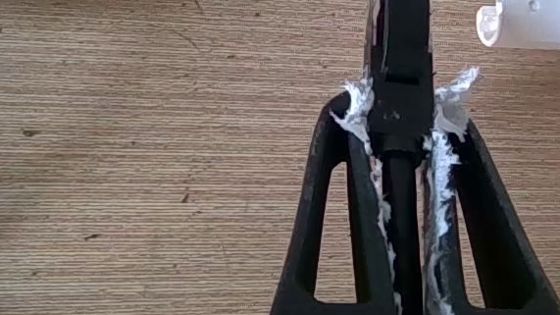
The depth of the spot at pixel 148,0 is 14.7 cm.
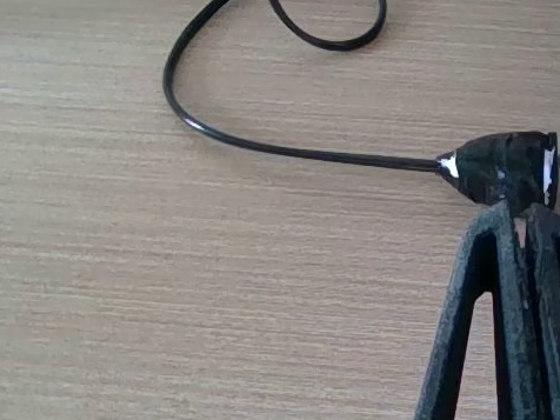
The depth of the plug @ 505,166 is 26.0 cm.
